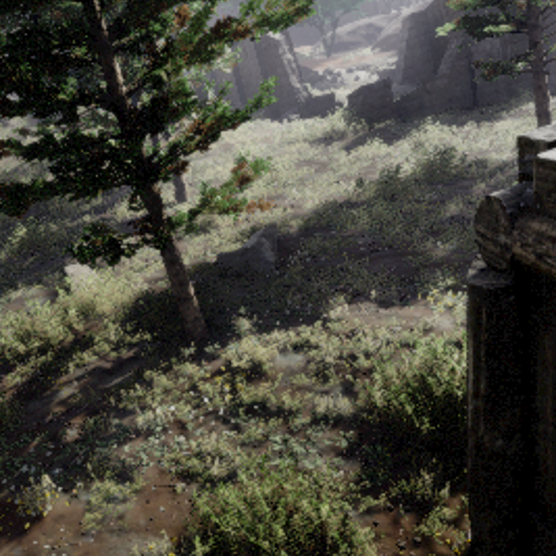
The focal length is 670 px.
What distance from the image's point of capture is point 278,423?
27.9ft

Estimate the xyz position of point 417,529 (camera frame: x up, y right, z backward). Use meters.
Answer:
(-2.45, 1.30, -6.61)

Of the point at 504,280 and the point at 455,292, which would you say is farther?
the point at 455,292

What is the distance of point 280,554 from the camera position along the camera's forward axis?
607 cm

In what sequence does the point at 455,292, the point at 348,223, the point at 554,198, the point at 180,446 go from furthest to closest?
the point at 348,223 > the point at 455,292 > the point at 180,446 > the point at 554,198

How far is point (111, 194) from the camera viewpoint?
2356 cm

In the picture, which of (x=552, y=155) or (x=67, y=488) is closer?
(x=552, y=155)

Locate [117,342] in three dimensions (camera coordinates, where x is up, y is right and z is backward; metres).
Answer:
(-1.11, -2.74, -10.98)

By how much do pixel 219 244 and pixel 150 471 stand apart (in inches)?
356

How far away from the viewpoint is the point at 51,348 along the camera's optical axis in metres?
10.8

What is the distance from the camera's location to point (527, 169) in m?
5.04

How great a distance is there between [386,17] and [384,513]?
60067mm

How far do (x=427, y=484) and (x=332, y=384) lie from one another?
2.11 metres

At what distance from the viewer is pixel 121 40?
10069 mm

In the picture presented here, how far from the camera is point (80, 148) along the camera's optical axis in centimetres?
993

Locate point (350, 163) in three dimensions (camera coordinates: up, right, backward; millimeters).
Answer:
(3605, 2171, -22304)

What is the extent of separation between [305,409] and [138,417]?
2.16 meters

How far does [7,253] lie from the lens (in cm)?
1742

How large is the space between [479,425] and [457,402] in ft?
7.15

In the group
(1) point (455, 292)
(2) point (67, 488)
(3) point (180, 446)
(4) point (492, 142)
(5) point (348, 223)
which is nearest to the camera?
(2) point (67, 488)

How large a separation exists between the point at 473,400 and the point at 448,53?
25.5 m

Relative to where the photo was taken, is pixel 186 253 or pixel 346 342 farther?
pixel 186 253

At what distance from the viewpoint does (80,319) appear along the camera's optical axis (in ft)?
39.5
